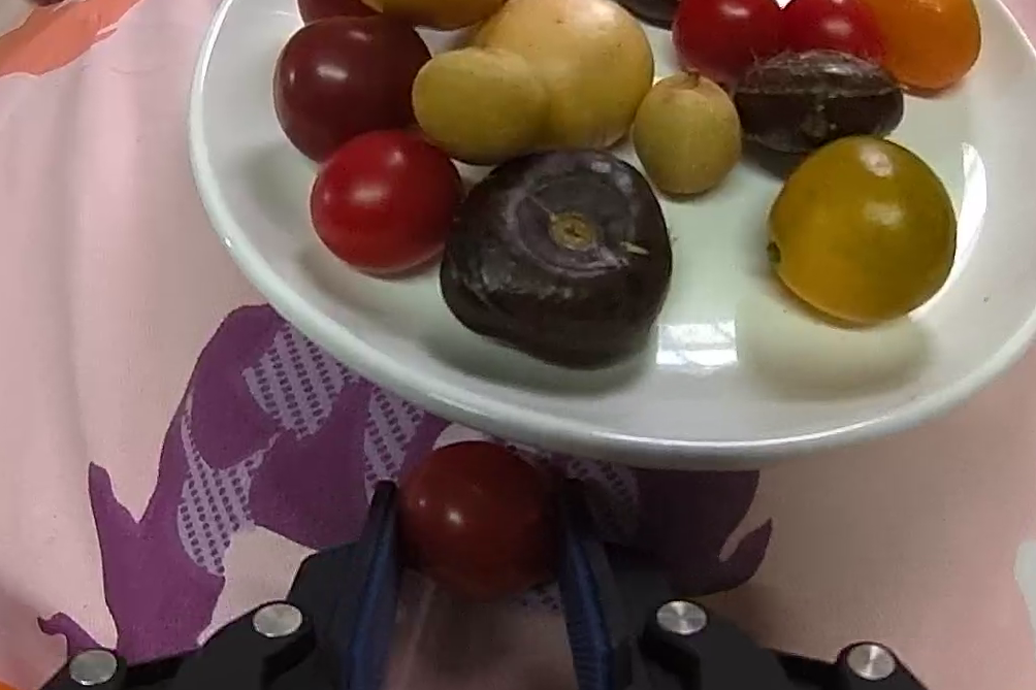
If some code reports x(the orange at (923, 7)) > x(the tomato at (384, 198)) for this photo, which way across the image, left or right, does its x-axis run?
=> right
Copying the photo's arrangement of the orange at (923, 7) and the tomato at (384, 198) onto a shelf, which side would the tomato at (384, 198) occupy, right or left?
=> left
